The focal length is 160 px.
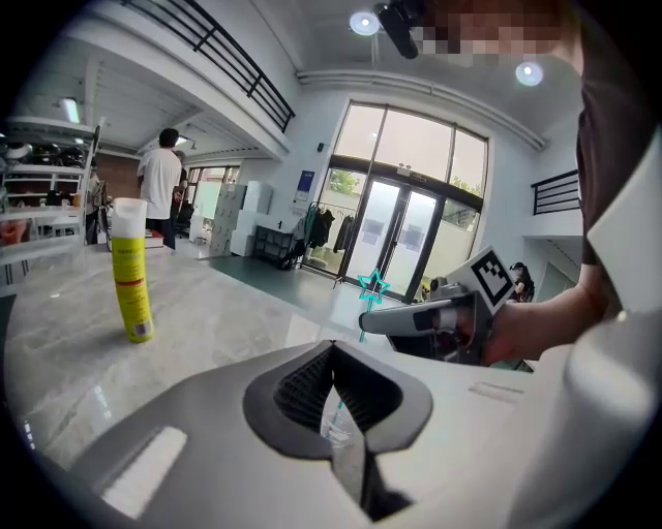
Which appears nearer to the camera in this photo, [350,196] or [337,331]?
[337,331]

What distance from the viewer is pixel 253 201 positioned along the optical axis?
2.993 metres

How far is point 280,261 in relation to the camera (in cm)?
308.5

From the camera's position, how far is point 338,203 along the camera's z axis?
331.6 cm

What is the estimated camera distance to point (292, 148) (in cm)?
304.7

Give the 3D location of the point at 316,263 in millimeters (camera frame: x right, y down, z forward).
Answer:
(-339, -25, 3627)

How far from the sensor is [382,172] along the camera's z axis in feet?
9.626

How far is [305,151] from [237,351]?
152.18 inches

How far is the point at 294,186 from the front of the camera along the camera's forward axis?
3.149 m

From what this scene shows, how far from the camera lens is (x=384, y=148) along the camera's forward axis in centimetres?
289.4

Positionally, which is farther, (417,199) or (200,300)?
(417,199)

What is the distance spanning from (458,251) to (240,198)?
15.959 ft

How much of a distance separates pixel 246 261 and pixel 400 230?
325.5cm

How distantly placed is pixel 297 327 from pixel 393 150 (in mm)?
3937

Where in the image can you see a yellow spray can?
(131, 275)

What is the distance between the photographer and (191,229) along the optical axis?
3689mm

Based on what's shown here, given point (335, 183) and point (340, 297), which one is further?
point (335, 183)

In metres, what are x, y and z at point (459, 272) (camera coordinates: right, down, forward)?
(0.166, 0.009, 0.168)
